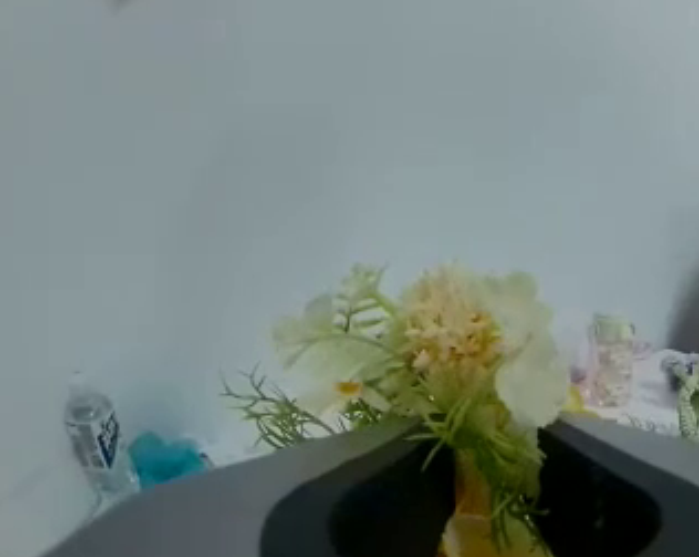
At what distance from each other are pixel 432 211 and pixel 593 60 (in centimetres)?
53.1

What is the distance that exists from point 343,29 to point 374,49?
0.216 ft

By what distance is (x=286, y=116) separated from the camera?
526 millimetres

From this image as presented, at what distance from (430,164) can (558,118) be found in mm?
300

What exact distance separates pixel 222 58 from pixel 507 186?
54.8 cm

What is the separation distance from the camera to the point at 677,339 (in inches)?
23.26

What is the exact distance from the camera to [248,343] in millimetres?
568

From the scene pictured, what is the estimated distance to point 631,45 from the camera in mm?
494

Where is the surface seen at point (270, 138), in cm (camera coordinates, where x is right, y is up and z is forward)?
(-13.4, 21.7, 53.0)

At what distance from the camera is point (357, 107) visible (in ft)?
1.72

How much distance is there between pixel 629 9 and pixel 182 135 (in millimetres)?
1060

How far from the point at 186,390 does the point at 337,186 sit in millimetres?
418

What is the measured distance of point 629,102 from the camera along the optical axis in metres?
0.52

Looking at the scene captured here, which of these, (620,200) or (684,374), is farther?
(620,200)

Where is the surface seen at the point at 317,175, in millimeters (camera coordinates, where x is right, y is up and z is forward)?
(-56, 161, 538)

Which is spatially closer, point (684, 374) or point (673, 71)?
point (684, 374)

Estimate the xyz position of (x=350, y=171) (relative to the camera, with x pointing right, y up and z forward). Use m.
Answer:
(-0.004, 0.172, 0.537)

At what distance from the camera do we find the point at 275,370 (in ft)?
1.88

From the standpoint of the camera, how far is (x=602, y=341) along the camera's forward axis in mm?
454

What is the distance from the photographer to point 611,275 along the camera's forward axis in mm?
567
